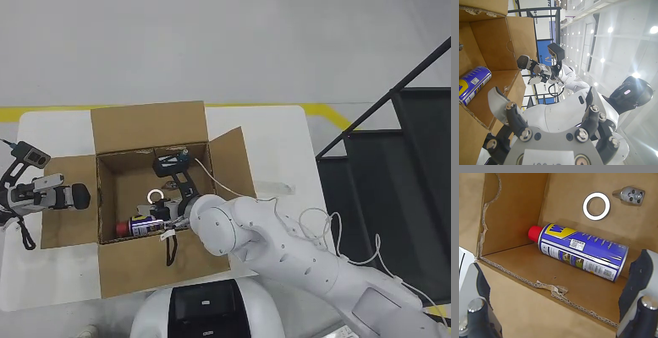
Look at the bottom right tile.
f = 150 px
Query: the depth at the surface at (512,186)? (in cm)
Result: roughly 26.0 cm
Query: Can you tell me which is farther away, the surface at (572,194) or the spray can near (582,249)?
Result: the surface at (572,194)
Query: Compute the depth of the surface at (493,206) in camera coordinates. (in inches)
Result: roughly 9.6 in
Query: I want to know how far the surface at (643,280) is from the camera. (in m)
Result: roughly 0.084 m
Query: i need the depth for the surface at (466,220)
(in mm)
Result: roughly 241 mm
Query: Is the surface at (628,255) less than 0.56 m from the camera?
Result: yes
